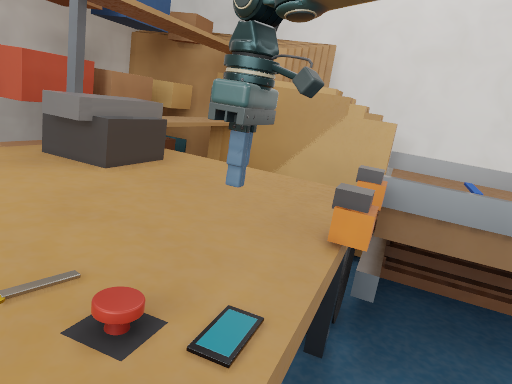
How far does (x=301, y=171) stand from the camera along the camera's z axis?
3.358 m

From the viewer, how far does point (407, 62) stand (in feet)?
12.514

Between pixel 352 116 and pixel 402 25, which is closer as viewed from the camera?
pixel 352 116

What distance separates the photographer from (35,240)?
2.701 feet

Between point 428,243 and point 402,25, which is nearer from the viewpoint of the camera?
point 428,243

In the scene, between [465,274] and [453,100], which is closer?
[465,274]

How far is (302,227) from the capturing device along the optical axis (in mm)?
1197

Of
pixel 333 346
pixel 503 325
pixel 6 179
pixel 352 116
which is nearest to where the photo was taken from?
pixel 6 179

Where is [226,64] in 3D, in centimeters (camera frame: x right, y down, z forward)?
(-3.6, -15.7, 47.0)

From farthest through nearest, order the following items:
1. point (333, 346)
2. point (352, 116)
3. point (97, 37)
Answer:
point (97, 37) → point (352, 116) → point (333, 346)

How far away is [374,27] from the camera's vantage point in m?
3.871

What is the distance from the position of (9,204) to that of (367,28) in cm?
379.8

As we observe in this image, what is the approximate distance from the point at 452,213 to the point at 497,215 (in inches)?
7.22

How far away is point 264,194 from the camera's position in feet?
5.043

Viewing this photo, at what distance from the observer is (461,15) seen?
3.583 meters

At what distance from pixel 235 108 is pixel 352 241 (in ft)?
2.365

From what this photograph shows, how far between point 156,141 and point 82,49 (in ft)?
2.605

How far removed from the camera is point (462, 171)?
3.315 metres

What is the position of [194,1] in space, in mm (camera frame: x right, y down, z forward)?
(-729, -2258, 4535)

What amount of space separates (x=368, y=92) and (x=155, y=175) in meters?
3.059

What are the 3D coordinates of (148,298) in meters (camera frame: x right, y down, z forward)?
(-0.189, 0.187, 0.672)

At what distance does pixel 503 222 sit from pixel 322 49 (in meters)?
2.558

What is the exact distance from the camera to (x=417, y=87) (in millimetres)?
3819
